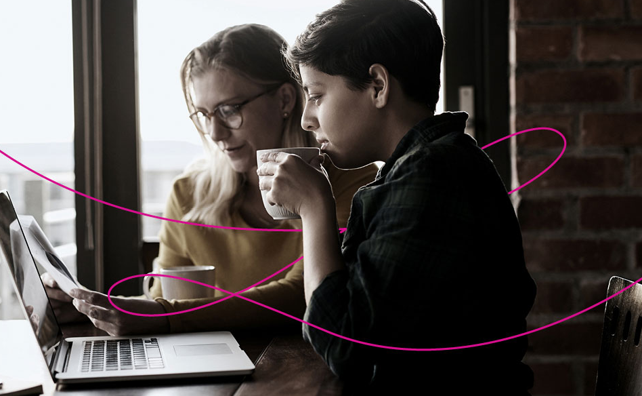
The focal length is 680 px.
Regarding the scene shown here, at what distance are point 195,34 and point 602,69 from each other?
1.05 meters

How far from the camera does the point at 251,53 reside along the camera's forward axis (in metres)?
1.50

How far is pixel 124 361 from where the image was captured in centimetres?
88

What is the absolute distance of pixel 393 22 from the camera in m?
0.95

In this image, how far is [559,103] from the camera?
157cm

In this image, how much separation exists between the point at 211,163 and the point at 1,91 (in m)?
0.54

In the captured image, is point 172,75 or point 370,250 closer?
point 370,250

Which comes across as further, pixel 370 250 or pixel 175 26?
pixel 175 26

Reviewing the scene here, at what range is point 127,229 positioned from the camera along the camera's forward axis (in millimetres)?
1860

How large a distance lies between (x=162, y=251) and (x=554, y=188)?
2.97 ft

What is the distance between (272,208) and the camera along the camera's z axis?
998mm

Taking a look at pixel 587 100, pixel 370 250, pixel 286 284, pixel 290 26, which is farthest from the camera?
pixel 290 26

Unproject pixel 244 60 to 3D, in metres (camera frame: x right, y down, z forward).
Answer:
(-0.17, -0.30, 1.49)

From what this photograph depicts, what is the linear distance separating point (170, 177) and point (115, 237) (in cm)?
25

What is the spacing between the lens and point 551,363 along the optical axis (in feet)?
5.28

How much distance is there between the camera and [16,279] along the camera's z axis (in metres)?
0.82

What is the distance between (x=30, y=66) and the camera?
171 cm

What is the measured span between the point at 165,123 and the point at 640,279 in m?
1.26

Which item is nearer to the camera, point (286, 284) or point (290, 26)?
point (286, 284)

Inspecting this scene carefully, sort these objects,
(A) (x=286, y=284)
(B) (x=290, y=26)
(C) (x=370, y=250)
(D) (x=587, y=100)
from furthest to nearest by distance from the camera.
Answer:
(B) (x=290, y=26) → (D) (x=587, y=100) → (A) (x=286, y=284) → (C) (x=370, y=250)

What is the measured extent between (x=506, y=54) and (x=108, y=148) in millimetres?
1075

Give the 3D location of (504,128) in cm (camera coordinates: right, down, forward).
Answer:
(46, -18, 174)

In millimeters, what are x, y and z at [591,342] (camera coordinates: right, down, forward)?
(629, 335, 1596)
